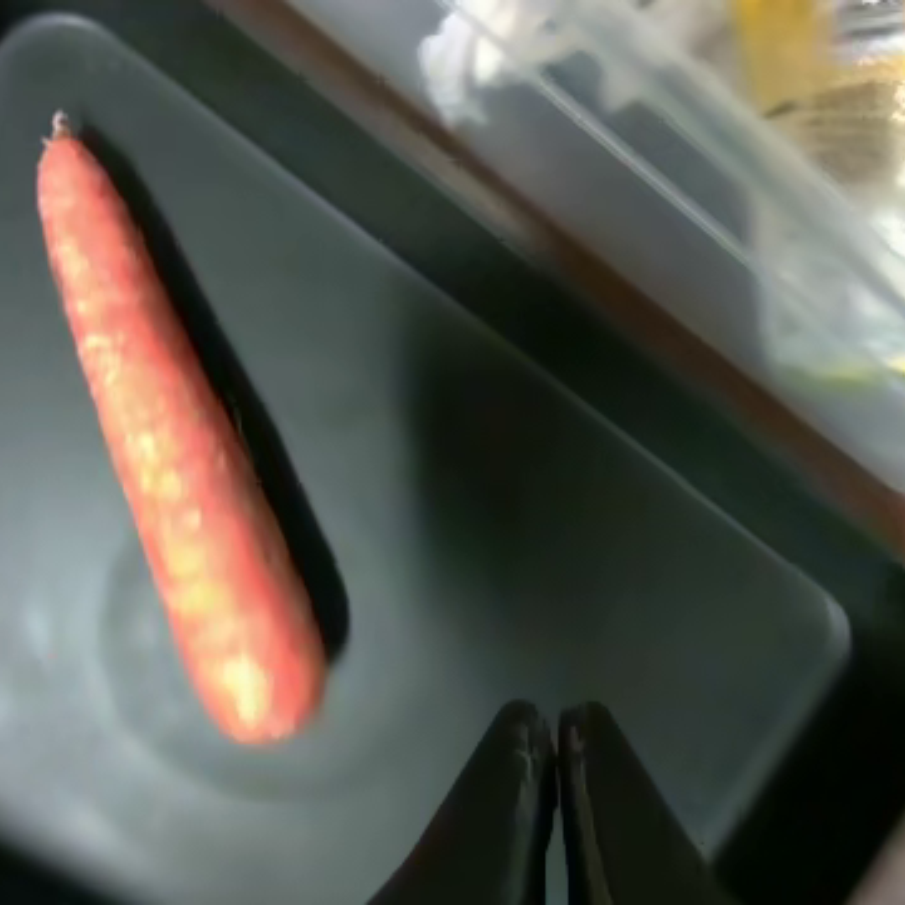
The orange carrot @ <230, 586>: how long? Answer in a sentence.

The real-world length of the orange carrot @ <230, 586> comes to approximately 13.8 centimeters.

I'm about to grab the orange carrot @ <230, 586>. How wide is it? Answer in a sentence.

Side to side, the width of the orange carrot @ <230, 586> is about 2.2 centimeters.

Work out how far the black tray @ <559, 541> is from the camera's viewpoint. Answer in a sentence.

The camera sees the black tray @ <559, 541> at a depth of 20.2 centimeters.

